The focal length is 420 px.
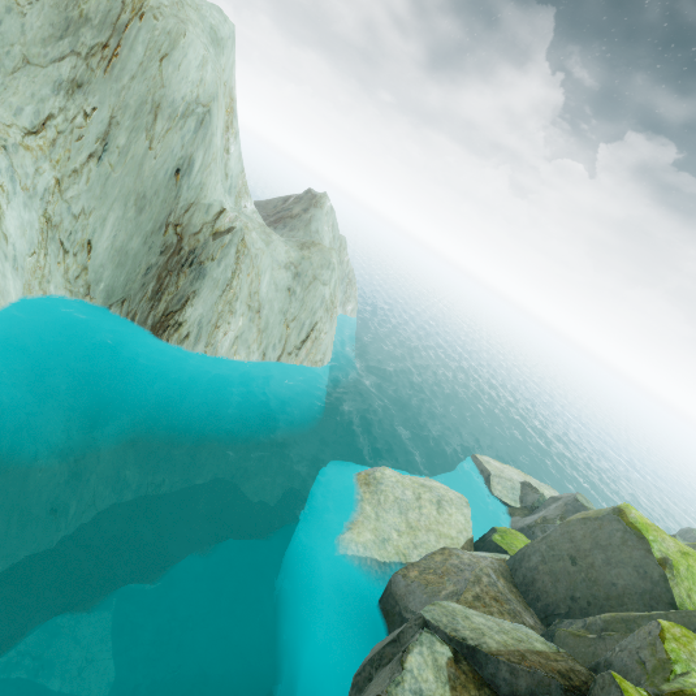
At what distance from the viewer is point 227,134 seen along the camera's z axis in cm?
2241

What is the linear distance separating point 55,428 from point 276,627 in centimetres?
1152

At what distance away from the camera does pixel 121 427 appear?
60.1 ft

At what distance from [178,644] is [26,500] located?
8.54m

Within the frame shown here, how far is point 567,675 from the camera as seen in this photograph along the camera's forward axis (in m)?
8.30

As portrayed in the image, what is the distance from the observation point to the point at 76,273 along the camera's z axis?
1782 centimetres

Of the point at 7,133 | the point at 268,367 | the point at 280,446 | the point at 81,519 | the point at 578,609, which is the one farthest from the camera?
the point at 280,446

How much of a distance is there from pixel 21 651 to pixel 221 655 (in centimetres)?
569

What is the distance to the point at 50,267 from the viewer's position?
665 inches

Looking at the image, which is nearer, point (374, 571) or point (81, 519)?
point (374, 571)

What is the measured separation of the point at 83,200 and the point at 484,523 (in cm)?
2534

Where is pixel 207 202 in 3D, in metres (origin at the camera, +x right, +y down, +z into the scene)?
(-6.73, -6.92, 19.30)

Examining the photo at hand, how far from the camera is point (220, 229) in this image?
19.5 metres

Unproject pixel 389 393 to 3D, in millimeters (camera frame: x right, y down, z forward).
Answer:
(5419, 6147, 56923)

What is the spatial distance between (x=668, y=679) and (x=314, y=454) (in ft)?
79.2

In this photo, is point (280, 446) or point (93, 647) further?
point (280, 446)

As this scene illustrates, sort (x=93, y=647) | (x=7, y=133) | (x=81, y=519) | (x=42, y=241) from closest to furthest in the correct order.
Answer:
(x=93, y=647)
(x=7, y=133)
(x=42, y=241)
(x=81, y=519)

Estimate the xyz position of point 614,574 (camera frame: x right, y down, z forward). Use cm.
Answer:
(810, 693, 1338)

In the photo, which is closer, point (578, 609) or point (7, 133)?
point (578, 609)

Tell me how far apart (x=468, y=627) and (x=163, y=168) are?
19.9 meters

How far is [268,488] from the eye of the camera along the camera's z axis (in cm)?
2531

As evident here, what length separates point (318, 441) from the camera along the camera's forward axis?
3071 cm

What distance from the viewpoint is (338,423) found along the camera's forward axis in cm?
3739
